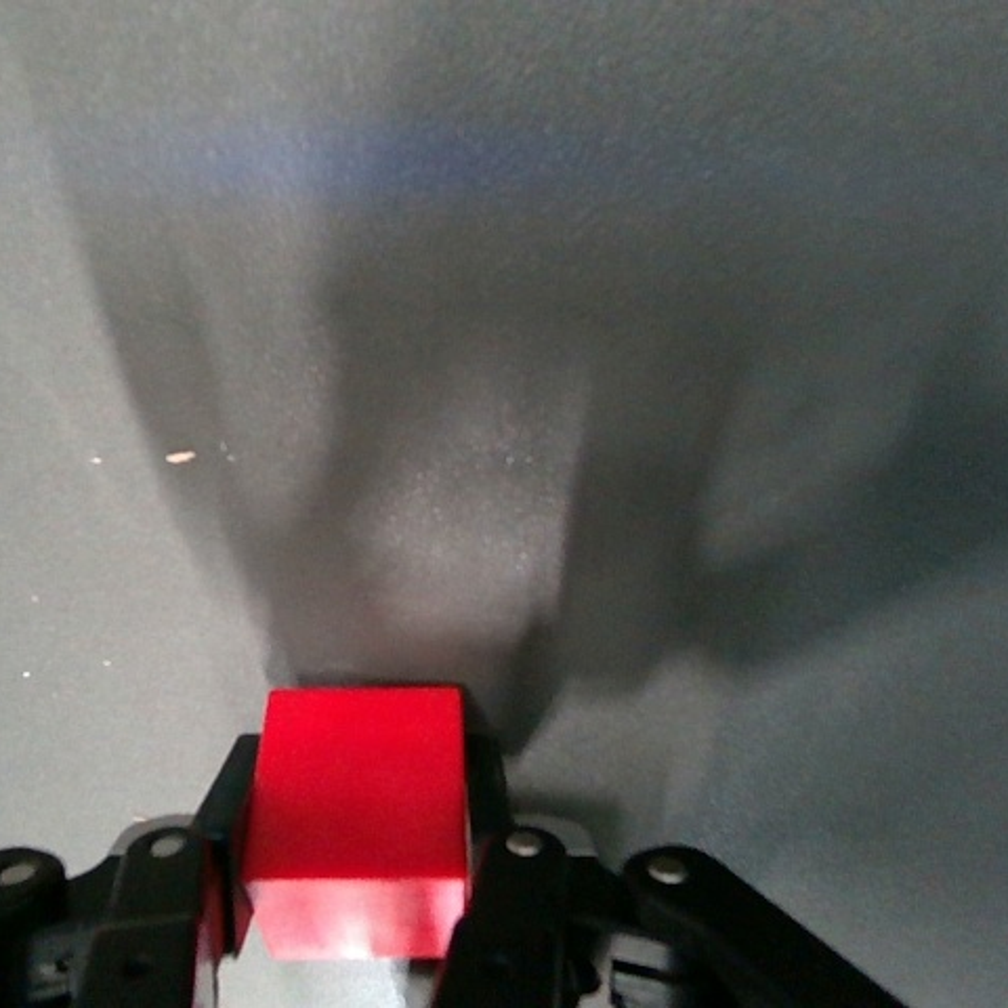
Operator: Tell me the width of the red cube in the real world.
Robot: approximately 3.3cm
